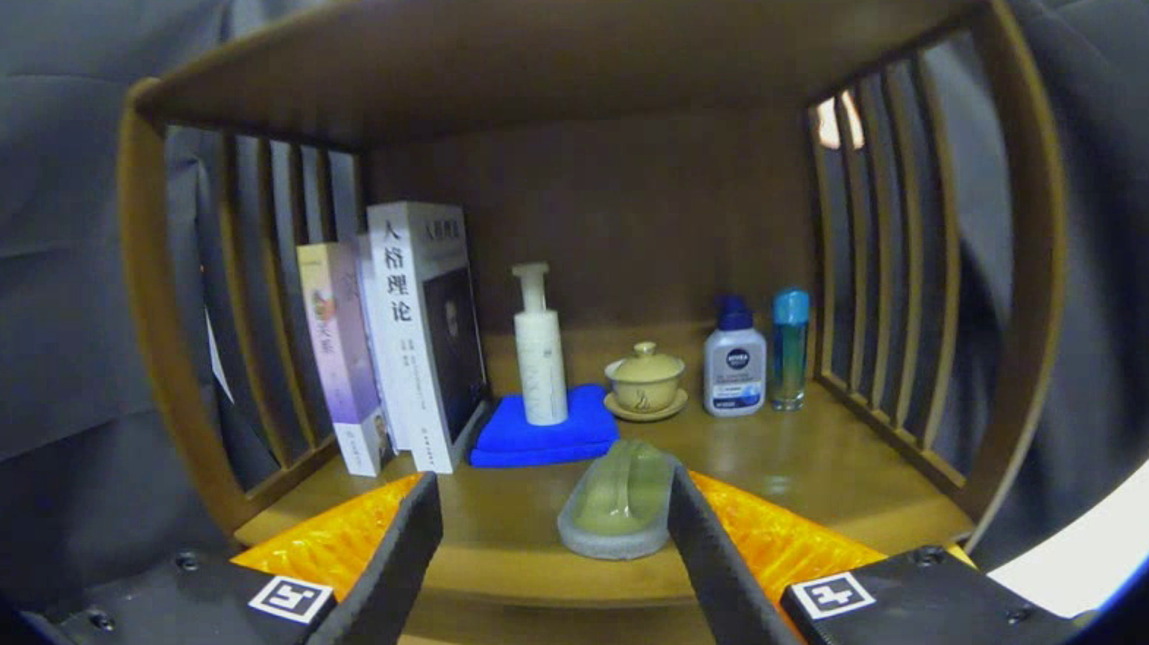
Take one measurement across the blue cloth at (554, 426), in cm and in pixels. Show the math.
Physical size ≈ 12.6 cm
Endpoints: (479, 437), (613, 418)
Size in pixels = √((613 − 479)² + (437 − 418)²) = 135 px
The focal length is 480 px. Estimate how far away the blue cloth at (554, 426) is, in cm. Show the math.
Depth = focal length × physical size ÷ size in pixels = 480 × 12.6 ÷ 135 = 44.8 cm
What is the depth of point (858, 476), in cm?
29.6
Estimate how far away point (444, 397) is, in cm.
40.3
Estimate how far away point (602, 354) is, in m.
0.557
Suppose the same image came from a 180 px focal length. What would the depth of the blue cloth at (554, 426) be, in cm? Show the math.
Depth = focal length × physical size ÷ size in pixels = 180 × 12.6 ÷ 135 = 16.8 cm
